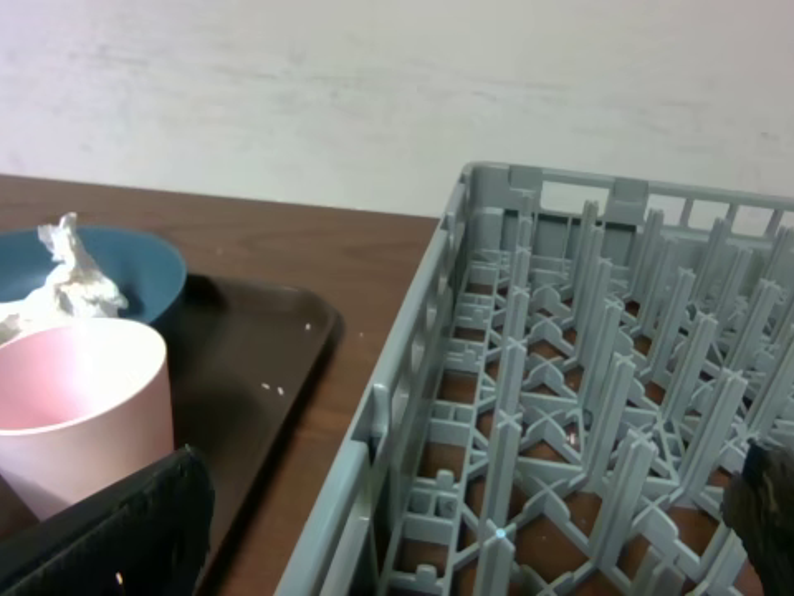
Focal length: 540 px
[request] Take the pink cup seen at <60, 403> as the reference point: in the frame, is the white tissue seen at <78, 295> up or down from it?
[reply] up
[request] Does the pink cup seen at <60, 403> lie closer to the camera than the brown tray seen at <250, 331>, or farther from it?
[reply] closer
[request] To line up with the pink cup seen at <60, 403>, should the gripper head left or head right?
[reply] left
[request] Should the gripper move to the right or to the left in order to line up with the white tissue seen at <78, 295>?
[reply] left
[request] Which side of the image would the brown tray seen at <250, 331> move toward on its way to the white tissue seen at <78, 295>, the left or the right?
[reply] left
